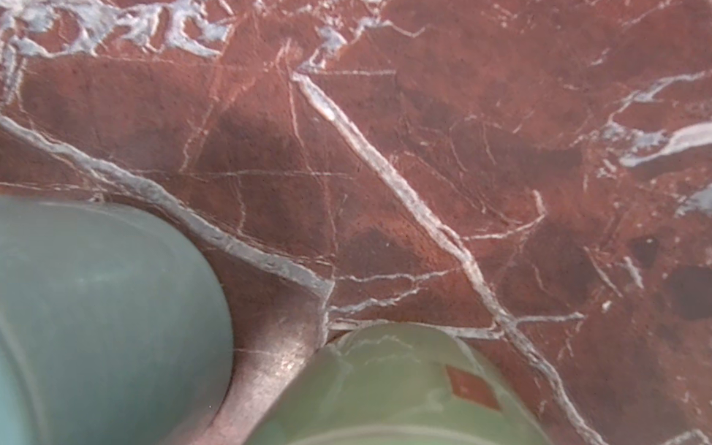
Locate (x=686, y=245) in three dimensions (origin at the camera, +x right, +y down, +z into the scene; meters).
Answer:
(0.097, 0.006, 0.138)

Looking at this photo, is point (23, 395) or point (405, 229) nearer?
point (23, 395)

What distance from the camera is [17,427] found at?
71 mm

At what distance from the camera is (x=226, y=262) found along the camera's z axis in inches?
6.09

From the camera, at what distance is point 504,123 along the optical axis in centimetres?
14.4

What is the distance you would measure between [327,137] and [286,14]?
35mm

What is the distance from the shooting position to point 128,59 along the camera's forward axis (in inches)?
6.22

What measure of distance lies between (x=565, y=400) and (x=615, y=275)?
3.9 centimetres

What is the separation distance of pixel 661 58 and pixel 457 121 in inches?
2.35

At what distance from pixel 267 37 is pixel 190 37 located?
0.92 inches

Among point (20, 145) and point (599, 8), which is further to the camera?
point (20, 145)

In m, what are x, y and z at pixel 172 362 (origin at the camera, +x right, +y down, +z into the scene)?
(-0.043, 0.031, 0.117)

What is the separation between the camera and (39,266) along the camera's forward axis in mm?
91

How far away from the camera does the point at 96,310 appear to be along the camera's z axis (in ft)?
0.317

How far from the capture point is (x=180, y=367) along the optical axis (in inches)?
4.76

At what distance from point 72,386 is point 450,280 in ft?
0.324

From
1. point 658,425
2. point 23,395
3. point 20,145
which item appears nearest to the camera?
point 23,395

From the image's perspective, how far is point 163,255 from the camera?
13.5cm

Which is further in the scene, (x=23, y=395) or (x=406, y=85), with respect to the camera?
(x=406, y=85)

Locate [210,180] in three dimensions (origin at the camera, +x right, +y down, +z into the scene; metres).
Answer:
(-0.043, -0.011, 0.155)

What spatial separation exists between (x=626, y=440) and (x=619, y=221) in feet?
0.206

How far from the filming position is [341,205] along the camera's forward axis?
15.0cm

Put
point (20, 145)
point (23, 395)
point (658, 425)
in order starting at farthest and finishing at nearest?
point (20, 145) > point (658, 425) > point (23, 395)
